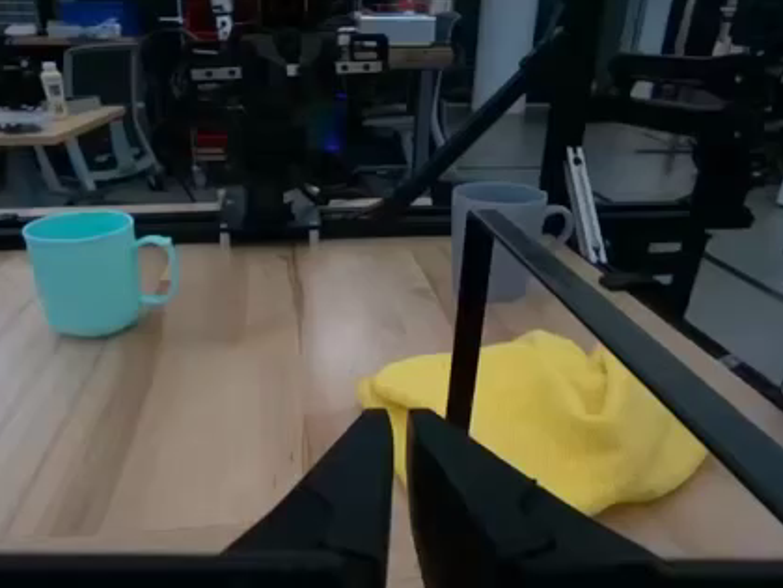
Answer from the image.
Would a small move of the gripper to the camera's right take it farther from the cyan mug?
yes
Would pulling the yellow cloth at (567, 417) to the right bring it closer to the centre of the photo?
no
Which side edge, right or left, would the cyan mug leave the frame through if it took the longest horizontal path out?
right
